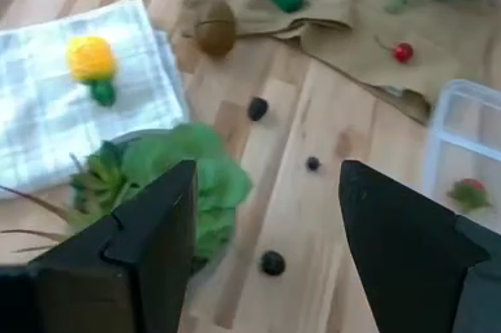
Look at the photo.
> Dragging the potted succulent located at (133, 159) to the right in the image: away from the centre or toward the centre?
toward the centre
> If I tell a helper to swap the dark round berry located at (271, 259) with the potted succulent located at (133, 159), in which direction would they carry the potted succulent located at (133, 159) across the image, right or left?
right
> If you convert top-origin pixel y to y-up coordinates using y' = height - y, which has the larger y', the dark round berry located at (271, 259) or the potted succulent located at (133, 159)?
the potted succulent
